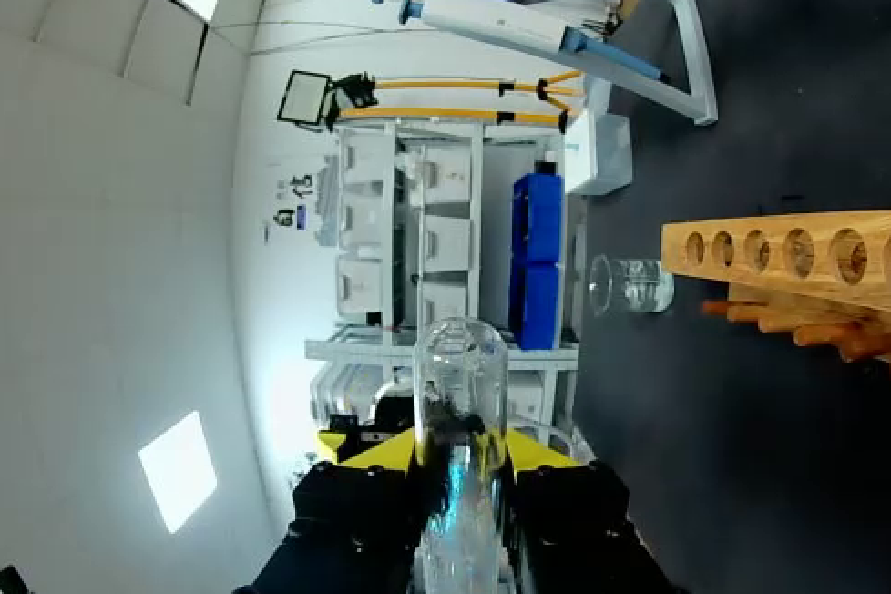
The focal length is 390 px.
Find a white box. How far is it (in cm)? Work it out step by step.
Position in the image: (445, 235)
Edges: (445, 217), (445, 270)
Size in pixels = 270 − 217 = 53 px
Real size ≈ 24.2 cm
Depth = focal length × real size ÷ size in pixels = 390 × 24.2 ÷ 53 = 178.1 cm
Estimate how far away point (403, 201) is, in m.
2.121
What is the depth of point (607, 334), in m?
0.581
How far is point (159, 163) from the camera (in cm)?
152.5
